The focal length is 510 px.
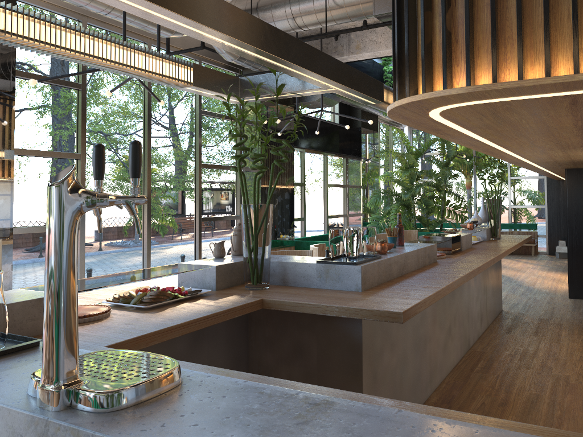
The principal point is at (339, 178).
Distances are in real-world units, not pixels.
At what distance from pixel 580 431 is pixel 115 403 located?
136 inches

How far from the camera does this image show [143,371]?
107 centimetres

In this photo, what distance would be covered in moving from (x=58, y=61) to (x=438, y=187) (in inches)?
319

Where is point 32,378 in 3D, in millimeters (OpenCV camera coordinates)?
(-633, 414, 1043)

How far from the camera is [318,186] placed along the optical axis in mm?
10895

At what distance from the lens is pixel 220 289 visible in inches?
121

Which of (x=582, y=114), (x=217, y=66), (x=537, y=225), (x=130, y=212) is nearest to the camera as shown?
(x=130, y=212)

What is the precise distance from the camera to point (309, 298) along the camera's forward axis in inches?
110

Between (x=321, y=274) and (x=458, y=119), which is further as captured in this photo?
(x=321, y=274)

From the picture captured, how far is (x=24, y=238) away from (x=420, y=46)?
4.88 meters

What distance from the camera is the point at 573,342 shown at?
5.51 meters

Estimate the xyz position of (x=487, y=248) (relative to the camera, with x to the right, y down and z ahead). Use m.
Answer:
(1.57, 0.75, 5.38)

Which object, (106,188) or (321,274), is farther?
(106,188)

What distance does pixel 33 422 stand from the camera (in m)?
0.95

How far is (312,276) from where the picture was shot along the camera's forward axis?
312cm

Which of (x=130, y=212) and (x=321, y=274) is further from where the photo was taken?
(x=321, y=274)

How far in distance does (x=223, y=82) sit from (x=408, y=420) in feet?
9.47

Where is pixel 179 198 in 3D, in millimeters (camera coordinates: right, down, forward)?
(-2310, 291, 7269)

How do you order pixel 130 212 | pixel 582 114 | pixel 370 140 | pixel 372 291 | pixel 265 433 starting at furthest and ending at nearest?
pixel 370 140, pixel 372 291, pixel 582 114, pixel 130 212, pixel 265 433

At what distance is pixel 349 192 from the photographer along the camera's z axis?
12.0 meters

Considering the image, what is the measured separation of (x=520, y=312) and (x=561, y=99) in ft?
17.9

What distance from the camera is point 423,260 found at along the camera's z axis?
4.02 metres

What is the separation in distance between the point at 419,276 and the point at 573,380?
2.01 meters
